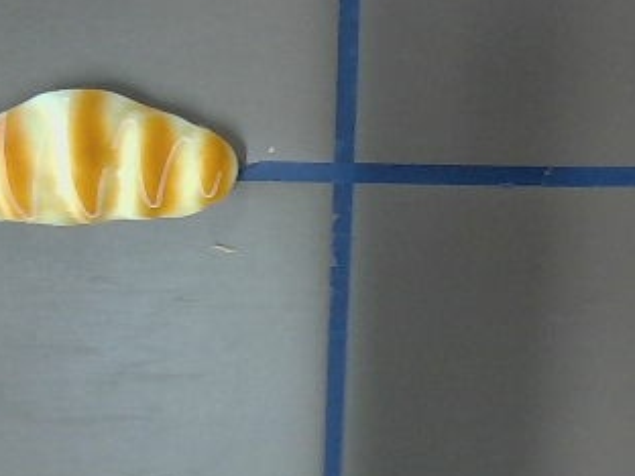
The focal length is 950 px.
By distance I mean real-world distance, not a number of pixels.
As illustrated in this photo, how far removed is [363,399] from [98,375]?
0.438 feet

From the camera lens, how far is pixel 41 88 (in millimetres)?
458

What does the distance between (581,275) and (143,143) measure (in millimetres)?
220

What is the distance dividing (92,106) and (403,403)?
209mm

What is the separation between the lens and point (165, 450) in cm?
49.3

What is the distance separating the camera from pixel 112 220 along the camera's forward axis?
0.469 metres

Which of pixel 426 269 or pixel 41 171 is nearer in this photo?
pixel 41 171

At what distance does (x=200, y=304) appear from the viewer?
1.565 feet

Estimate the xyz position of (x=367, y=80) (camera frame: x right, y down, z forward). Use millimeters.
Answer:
(24, -74, 453)

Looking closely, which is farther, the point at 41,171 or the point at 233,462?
the point at 233,462

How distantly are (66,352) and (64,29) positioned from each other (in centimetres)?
15.7

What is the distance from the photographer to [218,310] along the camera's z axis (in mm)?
478

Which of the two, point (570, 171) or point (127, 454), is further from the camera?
point (127, 454)

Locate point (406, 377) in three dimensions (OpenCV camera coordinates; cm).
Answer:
(4.5, 7.1, 48.2)

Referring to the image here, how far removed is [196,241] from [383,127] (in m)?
0.106

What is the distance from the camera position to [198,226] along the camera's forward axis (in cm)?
46.9

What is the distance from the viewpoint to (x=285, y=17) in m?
0.448

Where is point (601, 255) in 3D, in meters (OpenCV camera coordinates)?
(0.141, 0.009, 0.466)

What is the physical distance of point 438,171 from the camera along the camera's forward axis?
1.509ft

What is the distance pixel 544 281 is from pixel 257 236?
0.473ft

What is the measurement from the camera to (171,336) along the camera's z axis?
0.481 metres
